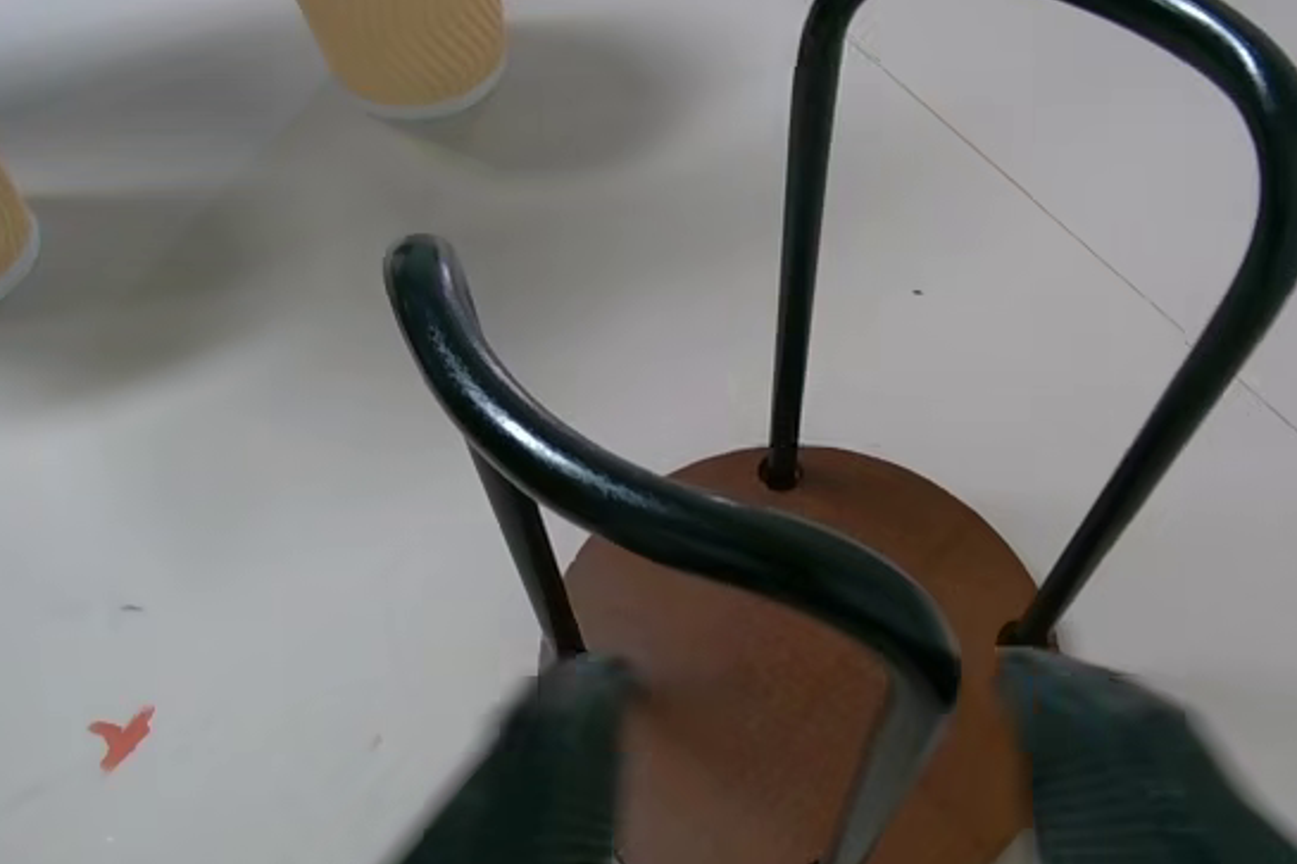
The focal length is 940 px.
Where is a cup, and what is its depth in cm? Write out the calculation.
Location: (420, 55)
Edge pixels: (324, 54), (503, 54)
Span in pixels = 503 - 324 = 179 px
True span: about 5.1 cm
Depth = focal length * true span / span in pixels = 940 * 5.1 / 179 = 26.8 cm
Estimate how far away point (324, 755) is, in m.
0.18
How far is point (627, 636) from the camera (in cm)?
19.3
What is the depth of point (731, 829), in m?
0.17
